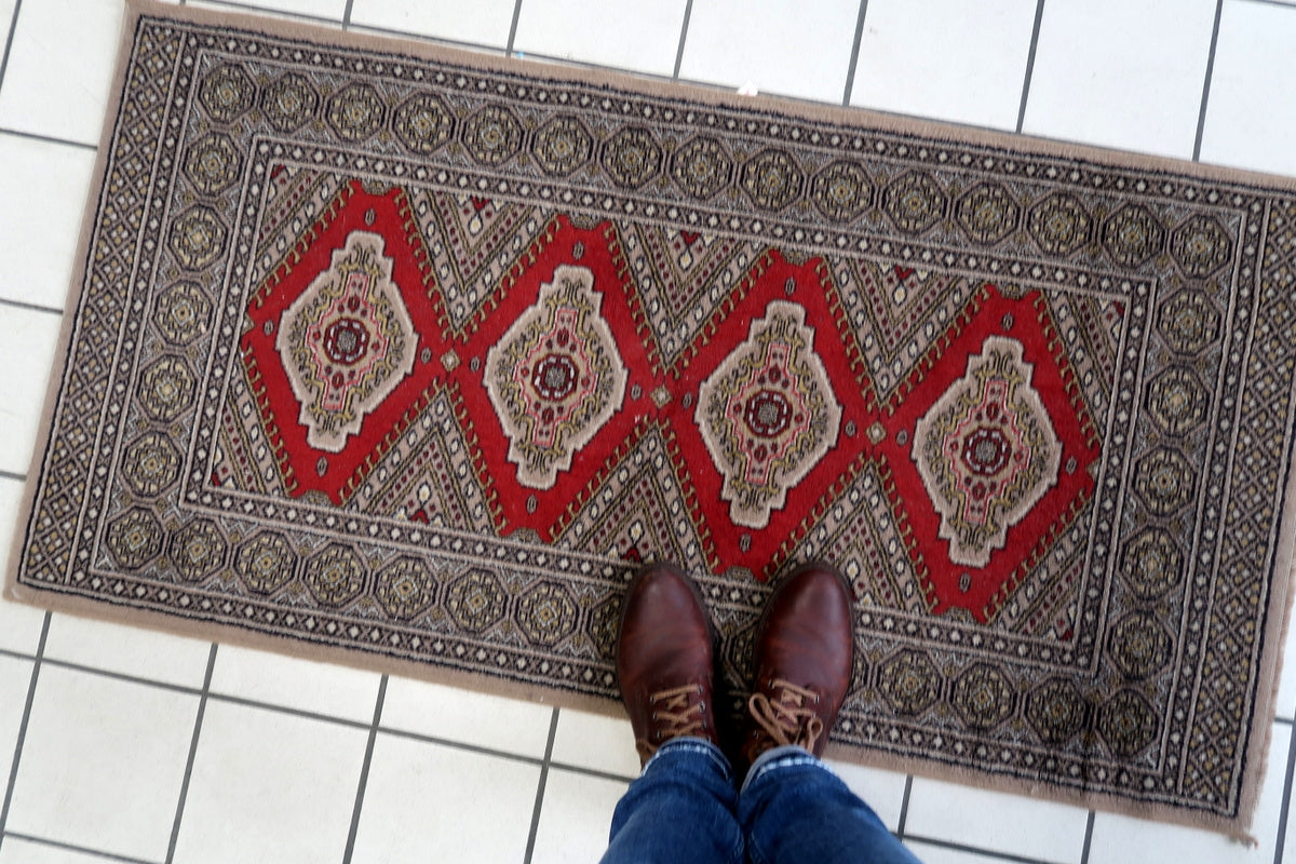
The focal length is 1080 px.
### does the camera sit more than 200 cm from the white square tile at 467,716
No

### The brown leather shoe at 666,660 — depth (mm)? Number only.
1213

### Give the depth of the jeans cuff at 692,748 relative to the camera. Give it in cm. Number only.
117.2

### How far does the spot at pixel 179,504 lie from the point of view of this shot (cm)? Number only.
128.5

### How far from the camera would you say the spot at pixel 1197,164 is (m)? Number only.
1.241

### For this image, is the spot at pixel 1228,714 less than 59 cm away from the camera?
No

